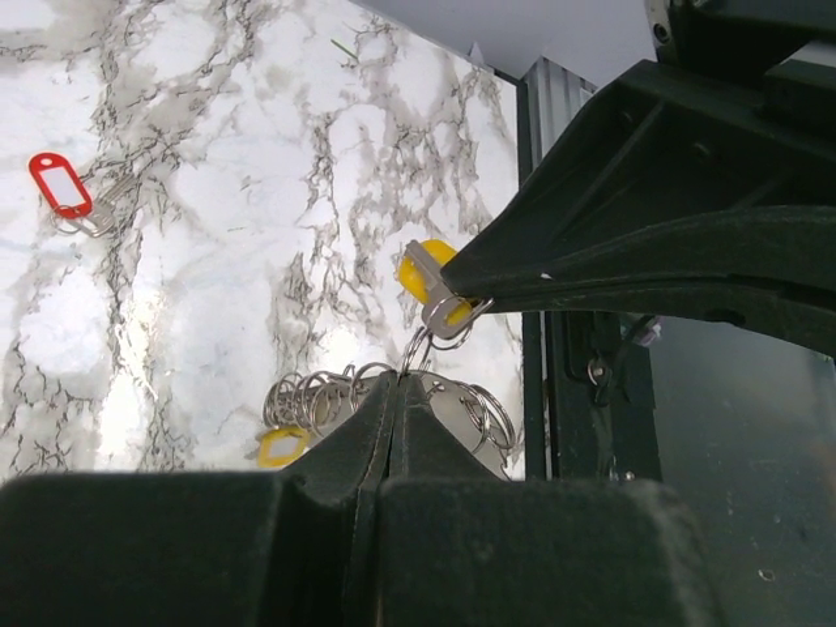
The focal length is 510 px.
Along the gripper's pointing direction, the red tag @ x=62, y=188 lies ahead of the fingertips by 7.4 inches.
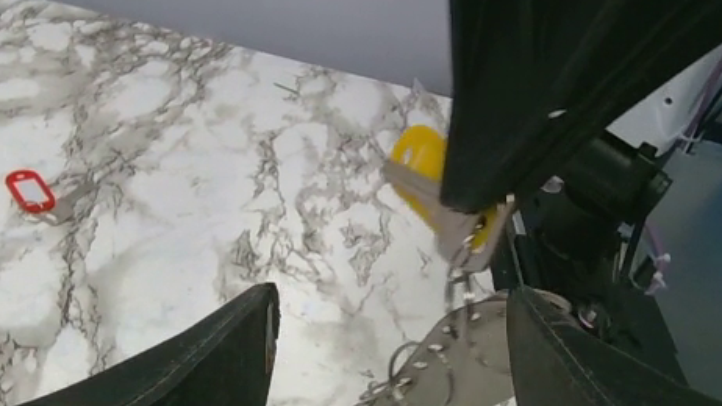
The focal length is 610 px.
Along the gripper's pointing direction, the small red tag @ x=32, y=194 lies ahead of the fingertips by 8.5 inches.
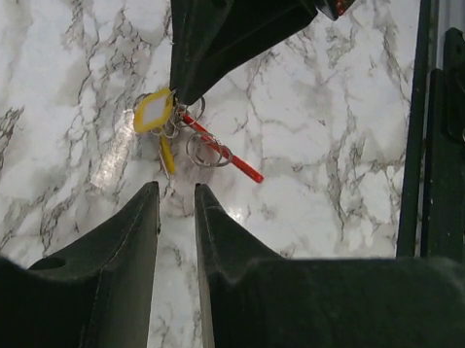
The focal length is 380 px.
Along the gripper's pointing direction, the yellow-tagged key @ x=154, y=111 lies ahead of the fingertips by 2.9 inches.
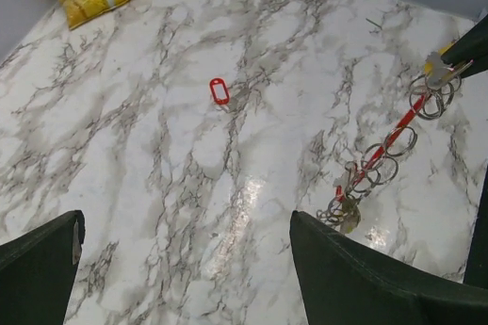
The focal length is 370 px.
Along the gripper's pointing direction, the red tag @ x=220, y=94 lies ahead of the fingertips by 13.8 inches.
